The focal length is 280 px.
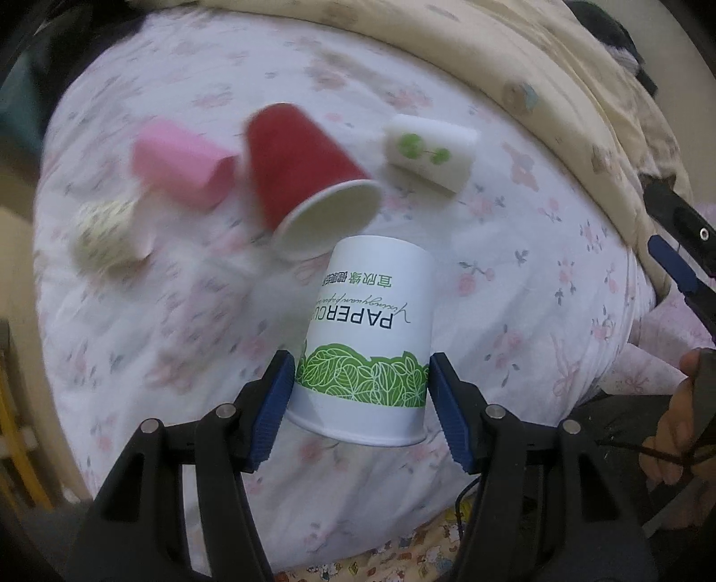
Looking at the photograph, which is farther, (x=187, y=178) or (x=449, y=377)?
(x=187, y=178)

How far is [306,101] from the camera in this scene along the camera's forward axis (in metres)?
0.262

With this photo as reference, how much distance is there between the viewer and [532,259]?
25.2 cm

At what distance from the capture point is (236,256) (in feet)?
0.705

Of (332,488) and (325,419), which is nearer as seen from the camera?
(325,419)

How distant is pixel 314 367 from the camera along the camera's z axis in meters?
0.098

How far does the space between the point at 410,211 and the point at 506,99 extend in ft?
0.753

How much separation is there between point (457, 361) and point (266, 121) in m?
0.251

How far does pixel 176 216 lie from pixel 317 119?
17.7cm

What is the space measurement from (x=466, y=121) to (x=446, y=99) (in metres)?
0.041

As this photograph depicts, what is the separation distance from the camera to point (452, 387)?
0.283ft

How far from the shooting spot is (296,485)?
0.584 ft

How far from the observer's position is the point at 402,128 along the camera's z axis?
0.216 meters

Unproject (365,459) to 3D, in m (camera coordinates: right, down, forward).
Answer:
(0.004, 0.134, 0.186)

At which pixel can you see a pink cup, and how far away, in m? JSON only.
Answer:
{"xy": [184, 170], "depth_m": 0.174}

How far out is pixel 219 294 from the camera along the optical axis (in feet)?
0.519

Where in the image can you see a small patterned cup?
(108, 237)

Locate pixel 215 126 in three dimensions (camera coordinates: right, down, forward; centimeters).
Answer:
(-16.0, -17.8, 23.6)

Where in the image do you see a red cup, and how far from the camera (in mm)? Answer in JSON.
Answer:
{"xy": [309, 179], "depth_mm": 157}

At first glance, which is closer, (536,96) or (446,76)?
(536,96)
